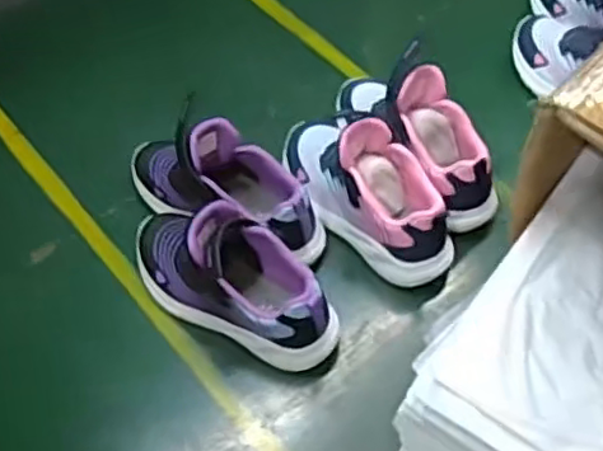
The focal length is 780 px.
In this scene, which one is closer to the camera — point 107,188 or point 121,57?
point 107,188

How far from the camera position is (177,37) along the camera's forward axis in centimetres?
112.7

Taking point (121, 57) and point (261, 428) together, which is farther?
point (121, 57)

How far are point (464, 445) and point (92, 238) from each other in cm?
42.3

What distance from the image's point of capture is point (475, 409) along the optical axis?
48.4 centimetres

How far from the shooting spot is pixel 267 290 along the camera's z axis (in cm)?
69.1

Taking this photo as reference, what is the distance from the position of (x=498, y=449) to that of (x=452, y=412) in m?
0.035

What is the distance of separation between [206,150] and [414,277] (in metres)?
0.218

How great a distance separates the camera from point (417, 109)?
2.433 ft

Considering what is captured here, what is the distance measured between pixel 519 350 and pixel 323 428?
0.210m

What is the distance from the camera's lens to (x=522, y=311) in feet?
1.675

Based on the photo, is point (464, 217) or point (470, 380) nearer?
point (470, 380)

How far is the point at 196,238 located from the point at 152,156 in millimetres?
167

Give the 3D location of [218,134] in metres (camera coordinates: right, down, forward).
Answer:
(-0.075, -0.083, 0.707)

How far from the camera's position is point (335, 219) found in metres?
0.735

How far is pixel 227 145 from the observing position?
0.714 metres

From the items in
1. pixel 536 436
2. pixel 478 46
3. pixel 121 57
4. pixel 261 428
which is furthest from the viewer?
pixel 121 57

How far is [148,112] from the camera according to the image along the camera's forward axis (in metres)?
0.948

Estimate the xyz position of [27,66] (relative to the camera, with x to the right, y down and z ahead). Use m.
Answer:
(-0.352, -0.204, 1.002)

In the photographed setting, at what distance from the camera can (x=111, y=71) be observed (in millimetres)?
1084

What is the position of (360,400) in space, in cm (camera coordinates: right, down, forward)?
(5.1, 15.0, 66.6)

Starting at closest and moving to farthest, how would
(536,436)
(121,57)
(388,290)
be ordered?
(536,436) < (388,290) < (121,57)

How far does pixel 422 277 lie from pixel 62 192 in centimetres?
37.1
